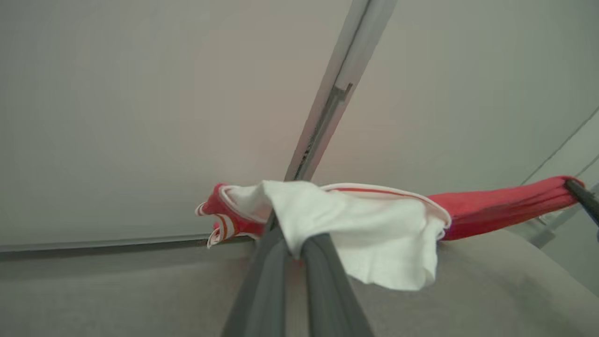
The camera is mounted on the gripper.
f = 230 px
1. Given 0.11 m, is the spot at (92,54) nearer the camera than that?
no
